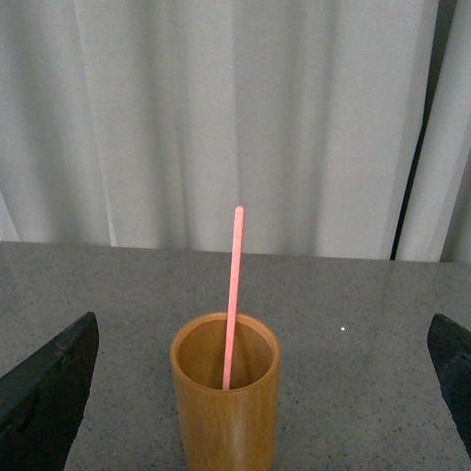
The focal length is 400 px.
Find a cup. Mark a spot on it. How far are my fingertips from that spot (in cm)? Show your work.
Where the fingertips would meet: at (254, 324), depth ≈ 10.0 cm
Cup: at (227, 426), depth ≈ 27.4 cm
Forward = object depth - fingertip depth = 27.4 - 10.0 = 17.4 cm
Right of the fingertips ≈ -0.5 cm
Down from the fingertips ≈ 10.9 cm
Total distance = √(forward² + right² + down²) = √(17.4² + (-0.5)² + 10.9²) = 20.5 cm
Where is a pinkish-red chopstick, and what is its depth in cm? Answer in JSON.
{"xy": [240, 233], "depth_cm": 30.4}
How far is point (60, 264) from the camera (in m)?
0.629
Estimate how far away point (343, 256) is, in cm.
63.9
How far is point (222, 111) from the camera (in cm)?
53.0
